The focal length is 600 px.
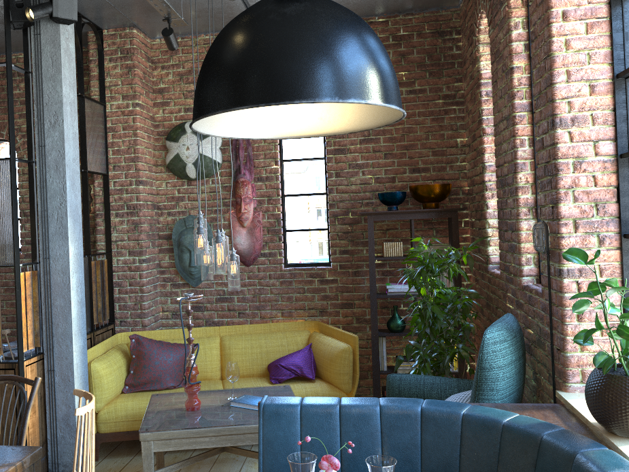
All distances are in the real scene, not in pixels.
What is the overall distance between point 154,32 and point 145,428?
3.40m

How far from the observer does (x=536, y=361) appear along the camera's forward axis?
3.22 metres

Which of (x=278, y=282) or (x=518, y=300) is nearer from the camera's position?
(x=518, y=300)

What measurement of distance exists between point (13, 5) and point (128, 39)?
1.35 m

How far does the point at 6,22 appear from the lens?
3.51 meters

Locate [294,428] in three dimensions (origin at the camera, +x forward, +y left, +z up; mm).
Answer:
(2616, 85, -829)

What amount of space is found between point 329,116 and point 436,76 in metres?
3.60

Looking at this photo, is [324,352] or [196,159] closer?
[324,352]

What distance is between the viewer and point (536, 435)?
89.6 inches

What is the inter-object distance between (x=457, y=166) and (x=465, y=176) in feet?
0.35

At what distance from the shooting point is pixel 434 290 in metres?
4.21

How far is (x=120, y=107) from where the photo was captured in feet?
16.1

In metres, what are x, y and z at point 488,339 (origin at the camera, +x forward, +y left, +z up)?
(2.82, -0.79, -0.47)

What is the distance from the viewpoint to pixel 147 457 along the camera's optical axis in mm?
3256

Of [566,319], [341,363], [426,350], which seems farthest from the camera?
[341,363]

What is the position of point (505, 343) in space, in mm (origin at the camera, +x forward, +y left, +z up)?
(2864, -875, -491)

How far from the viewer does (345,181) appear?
5125mm

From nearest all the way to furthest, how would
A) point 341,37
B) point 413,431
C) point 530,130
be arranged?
1. point 341,37
2. point 413,431
3. point 530,130

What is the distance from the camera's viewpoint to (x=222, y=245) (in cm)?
358

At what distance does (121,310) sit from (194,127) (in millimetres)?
3834

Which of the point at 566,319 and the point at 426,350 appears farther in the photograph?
the point at 426,350

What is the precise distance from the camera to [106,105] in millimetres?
4917

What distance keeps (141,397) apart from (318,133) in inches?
126
